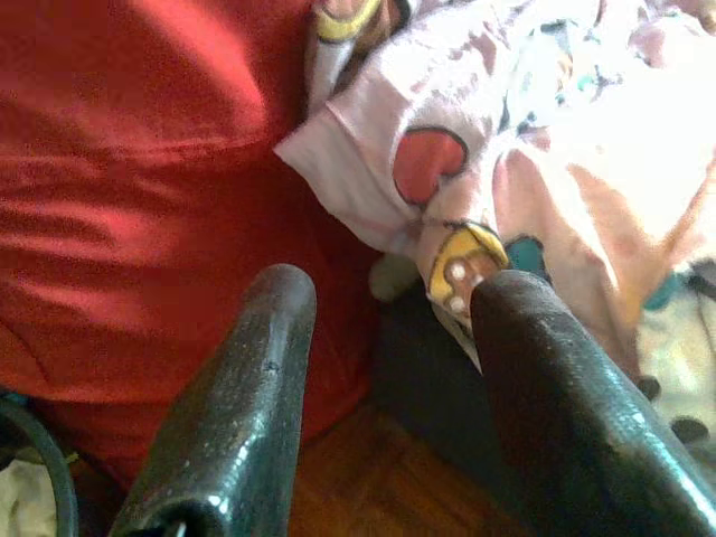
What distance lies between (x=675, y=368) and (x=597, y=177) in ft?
0.448

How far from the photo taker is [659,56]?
44.8cm

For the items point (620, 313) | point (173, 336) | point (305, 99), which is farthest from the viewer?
point (173, 336)

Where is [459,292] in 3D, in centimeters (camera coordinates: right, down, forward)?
(6.7, 1.7, 30.5)

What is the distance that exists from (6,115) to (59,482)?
260 mm

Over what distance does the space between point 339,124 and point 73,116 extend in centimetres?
15.1

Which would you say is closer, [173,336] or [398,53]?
[398,53]

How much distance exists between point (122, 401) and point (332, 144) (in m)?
0.270

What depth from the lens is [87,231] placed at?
0.866 feet

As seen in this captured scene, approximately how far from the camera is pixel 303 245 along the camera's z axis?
391mm

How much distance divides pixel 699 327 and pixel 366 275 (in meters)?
0.272

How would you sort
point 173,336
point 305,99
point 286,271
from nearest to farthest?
point 286,271, point 305,99, point 173,336

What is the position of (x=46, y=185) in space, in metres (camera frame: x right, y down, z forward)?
(-0.161, -0.042, 0.229)

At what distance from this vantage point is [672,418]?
9.56 inches

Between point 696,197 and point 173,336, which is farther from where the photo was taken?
point 173,336

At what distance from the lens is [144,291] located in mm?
321

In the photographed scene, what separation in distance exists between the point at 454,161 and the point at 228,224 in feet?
0.562

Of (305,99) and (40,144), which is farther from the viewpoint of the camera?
(305,99)

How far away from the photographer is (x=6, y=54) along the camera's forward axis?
0.177 meters

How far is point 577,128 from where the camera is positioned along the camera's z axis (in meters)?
0.339

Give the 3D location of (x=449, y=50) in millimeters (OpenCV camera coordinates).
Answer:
(61, -149, 308)

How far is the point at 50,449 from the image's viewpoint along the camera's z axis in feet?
1.062

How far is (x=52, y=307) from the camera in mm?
279
